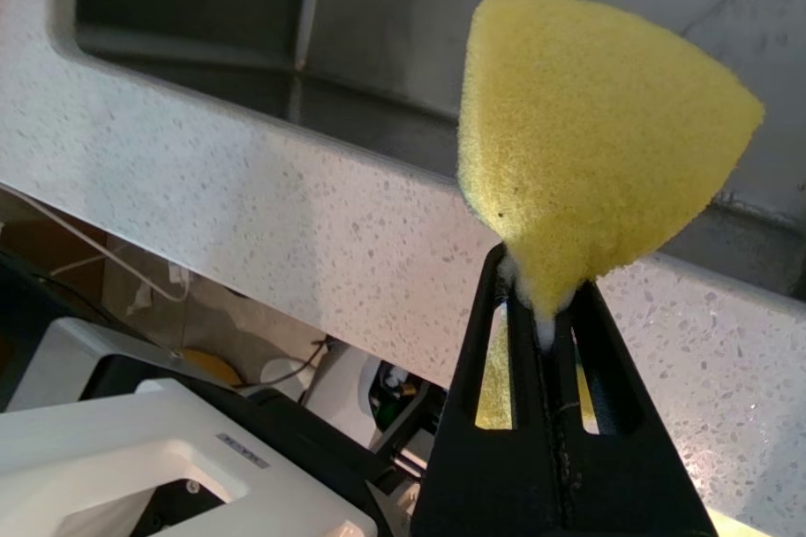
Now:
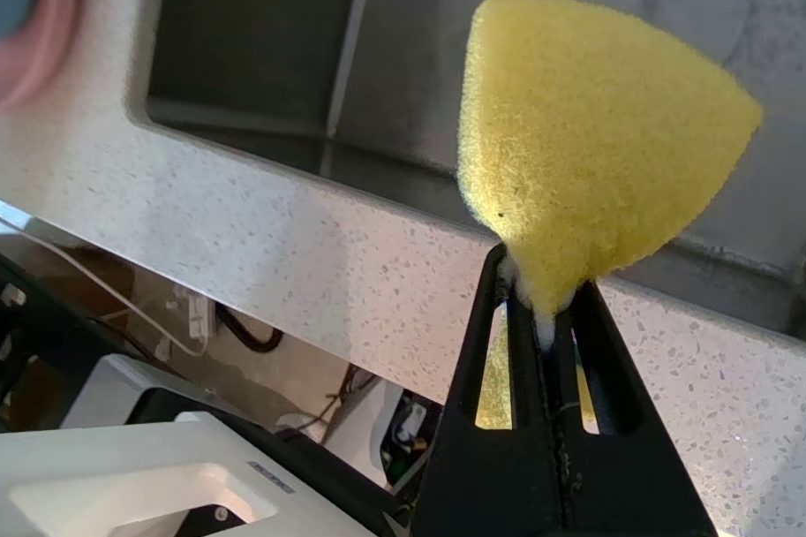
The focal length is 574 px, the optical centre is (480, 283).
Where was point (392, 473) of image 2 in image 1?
[382, 419]
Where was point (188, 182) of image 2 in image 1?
[129, 125]
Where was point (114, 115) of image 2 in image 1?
[37, 44]
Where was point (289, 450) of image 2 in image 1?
[263, 415]
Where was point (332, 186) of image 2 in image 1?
[294, 131]
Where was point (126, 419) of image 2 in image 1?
[83, 390]
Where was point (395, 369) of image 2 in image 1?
[372, 339]
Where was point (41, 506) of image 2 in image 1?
out of view
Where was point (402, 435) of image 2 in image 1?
[390, 381]
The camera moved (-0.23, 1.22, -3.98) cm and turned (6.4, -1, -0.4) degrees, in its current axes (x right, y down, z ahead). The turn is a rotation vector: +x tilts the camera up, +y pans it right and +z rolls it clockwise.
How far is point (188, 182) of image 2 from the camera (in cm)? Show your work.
Match in image 1: (129, 125)
Lens distortion: small
Without the rotation = (129, 125) rotated by (-6.4, 1, 0.4) degrees = (152, 191)
Disparity in x = 152 - 188 = -36 px
Pixels from centre = 152 - 480 = -328 px
Depth = (focal length · move right - pixels from centre · move ahead) / disparity = (574 · (-0.23) - (-328) · (-3.98)) / (-36) = (-132.02 - 1305.44) / (-36) = -1437.46 / (-36) = 39.9 cm
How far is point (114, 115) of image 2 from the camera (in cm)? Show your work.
Match in image 1: (37, 44)
Lens distortion: small
Without the rotation = (37, 44) rotated by (-6.4, 1, 0.4) degrees = (71, 116)
Disparity in x = 71 - 114 = -43 px
Pixels from centre = 71 - 480 = -409 px
Depth = (focal length · move right - pixels from centre · move ahead) / disparity = (574 · (-0.23) - (-409) · (-3.98)) / (-43) = (-132.02 - 1627.82) / (-43) = -1759.84 / (-43) = 40.9 cm
